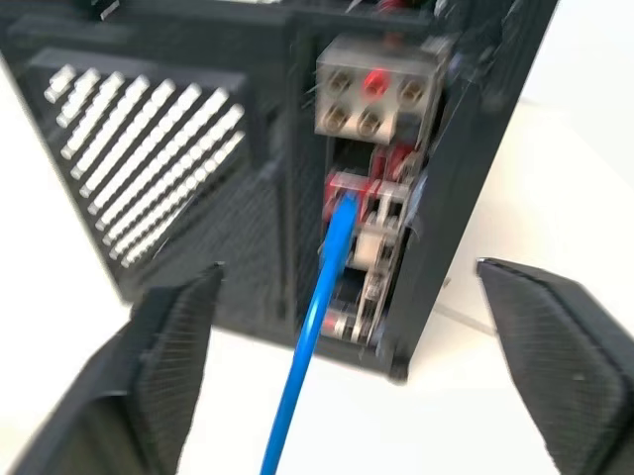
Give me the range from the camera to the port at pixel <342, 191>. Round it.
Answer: Around 16 cm.
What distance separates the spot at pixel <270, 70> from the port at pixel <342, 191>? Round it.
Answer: Around 5 cm.
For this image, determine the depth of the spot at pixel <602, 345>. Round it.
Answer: Around 6 cm.
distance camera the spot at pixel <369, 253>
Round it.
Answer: Around 18 cm.
